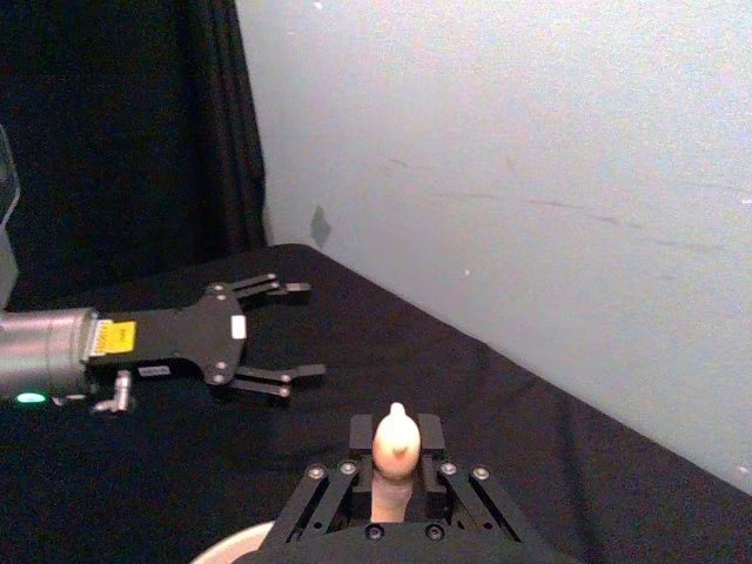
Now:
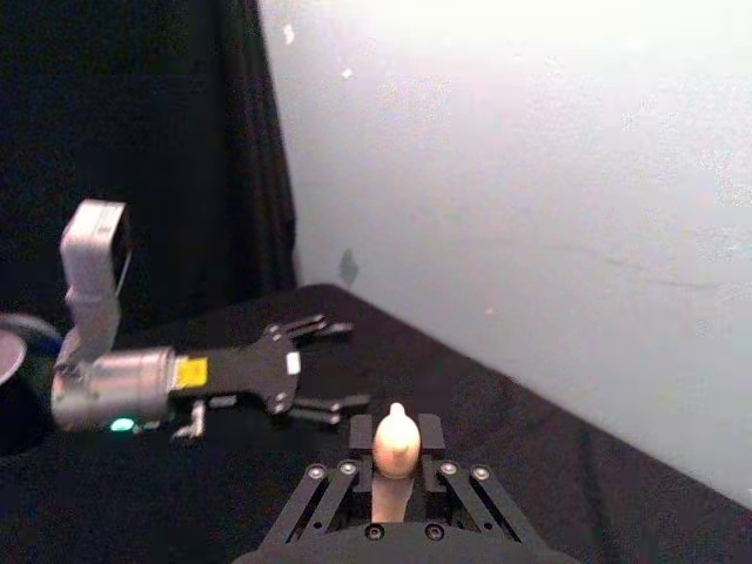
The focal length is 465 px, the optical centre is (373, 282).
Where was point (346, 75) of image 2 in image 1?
[316, 8]
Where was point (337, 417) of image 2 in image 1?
[288, 389]
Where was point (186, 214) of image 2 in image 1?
[143, 165]
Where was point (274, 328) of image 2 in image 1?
[218, 287]
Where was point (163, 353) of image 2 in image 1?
[80, 315]
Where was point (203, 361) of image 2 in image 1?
[131, 324]
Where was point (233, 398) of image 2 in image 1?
[165, 367]
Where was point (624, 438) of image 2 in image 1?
[607, 412]
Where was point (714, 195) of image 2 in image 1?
[730, 140]
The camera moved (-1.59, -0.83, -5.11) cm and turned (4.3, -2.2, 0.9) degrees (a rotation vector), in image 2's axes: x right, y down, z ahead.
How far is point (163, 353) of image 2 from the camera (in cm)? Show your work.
In image 1: (80, 315)
Lens distortion: small
Corrected for the turn = (80, 315) rotated by (-4.3, 2.2, -0.9) degrees = (103, 354)
Parallax in x = 103 - 163 = -60 px
Pixels from centre = 103 - 373 = -270 px
Depth = (focal length * move right - pixels from centre * move ahead) / parallax = (465 * (-1.59) - (-270) * (-5.11)) / (-60) = (-739.35 - 1379.7) / (-60) = -2119.05 / (-60) = 35.3 cm
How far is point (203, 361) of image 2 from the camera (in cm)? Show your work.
In image 1: (131, 324)
Lens distortion: small
Corrected for the turn = (131, 324) rotated by (-4.3, 2.2, -0.9) degrees = (152, 362)
Parallax in x = 152 - 203 = -51 px
Pixels from centre = 152 - 373 = -221 px
Depth = (focal length * move right - pixels from centre * move ahead) / parallax = (465 * (-1.59) - (-221) * (-5.11)) / (-51) = (-739.35 - 1129.31) / (-51) = -1868.66 / (-51) = 36.6 cm
